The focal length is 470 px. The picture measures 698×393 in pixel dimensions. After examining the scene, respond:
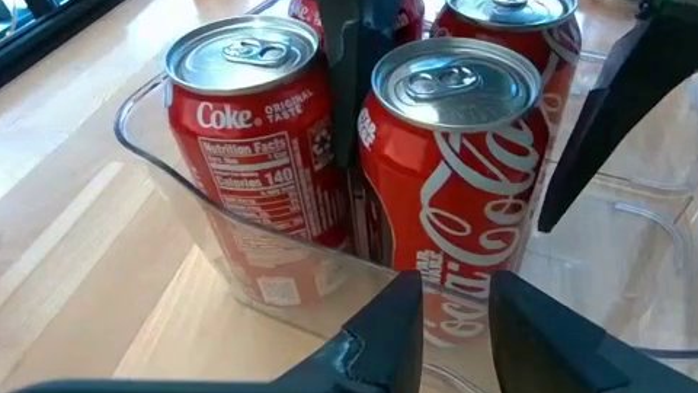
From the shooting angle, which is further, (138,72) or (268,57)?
(138,72)

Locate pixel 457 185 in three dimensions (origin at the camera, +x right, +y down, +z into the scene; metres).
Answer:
(0.032, -0.003, 0.137)

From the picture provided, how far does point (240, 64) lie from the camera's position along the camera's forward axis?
162 millimetres

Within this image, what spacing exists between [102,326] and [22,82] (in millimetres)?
283

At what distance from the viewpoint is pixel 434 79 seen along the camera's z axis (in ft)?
0.47

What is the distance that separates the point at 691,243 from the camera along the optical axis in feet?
0.81

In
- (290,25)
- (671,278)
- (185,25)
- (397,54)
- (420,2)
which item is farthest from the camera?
(185,25)

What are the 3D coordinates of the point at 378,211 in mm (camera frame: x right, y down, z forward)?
(11, 5, 166)

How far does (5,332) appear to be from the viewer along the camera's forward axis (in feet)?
0.82

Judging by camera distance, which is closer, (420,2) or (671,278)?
(420,2)

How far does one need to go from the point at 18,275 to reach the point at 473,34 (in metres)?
0.27

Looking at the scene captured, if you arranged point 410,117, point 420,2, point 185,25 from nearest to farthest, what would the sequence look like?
point 410,117 → point 420,2 → point 185,25

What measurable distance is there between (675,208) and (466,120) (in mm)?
215

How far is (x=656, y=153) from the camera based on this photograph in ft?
0.98

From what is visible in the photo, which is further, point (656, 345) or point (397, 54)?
point (656, 345)

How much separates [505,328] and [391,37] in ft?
0.40

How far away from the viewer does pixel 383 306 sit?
0.08 m

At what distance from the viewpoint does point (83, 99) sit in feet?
1.32

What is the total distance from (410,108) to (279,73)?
46 mm

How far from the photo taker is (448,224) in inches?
5.81

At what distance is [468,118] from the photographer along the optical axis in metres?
0.13

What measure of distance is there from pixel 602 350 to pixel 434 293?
0.10 meters

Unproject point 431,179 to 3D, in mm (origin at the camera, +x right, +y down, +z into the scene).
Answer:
(25, -5, 138)
